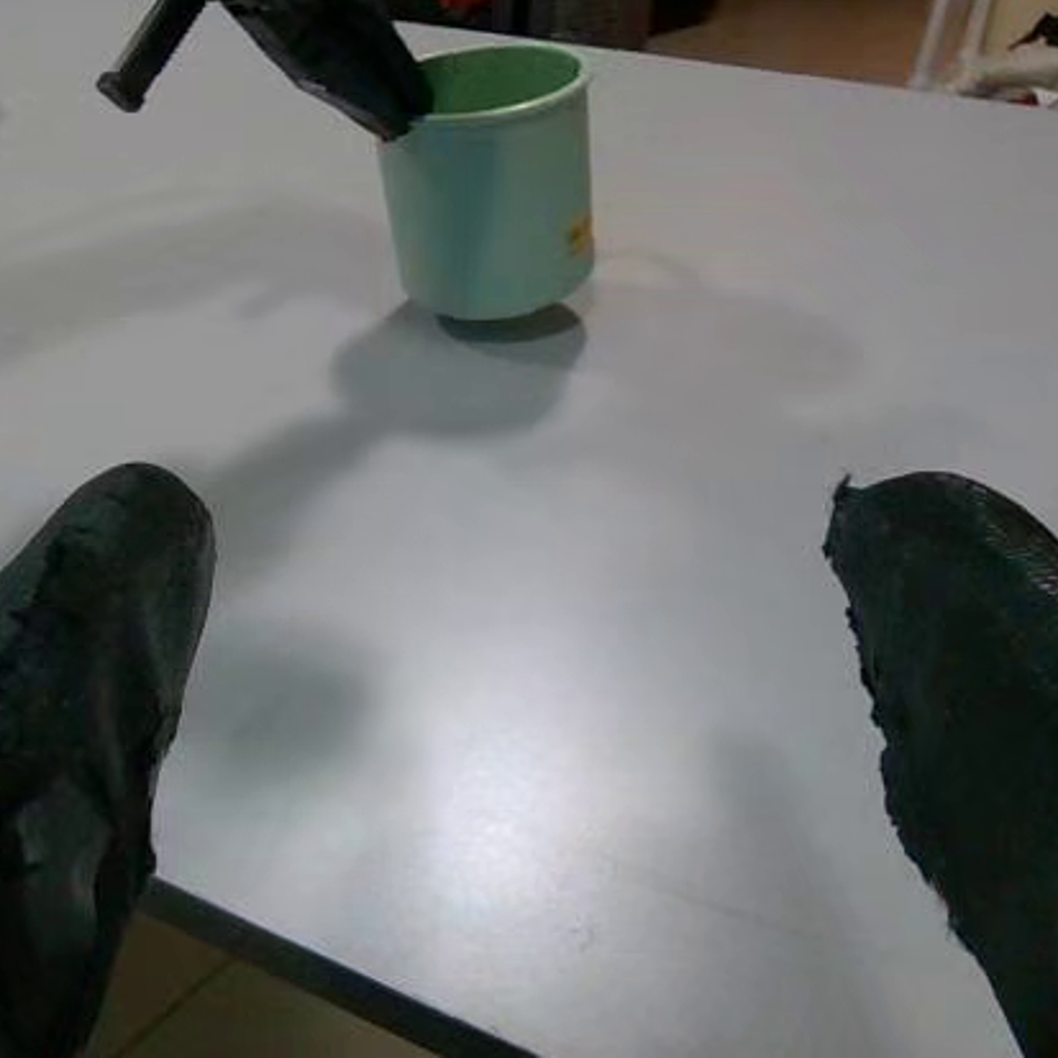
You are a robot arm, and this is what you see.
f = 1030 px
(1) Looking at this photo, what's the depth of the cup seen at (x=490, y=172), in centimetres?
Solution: 34.8
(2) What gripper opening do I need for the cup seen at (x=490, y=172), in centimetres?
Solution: 7.3
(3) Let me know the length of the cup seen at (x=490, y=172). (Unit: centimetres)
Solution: 10.7
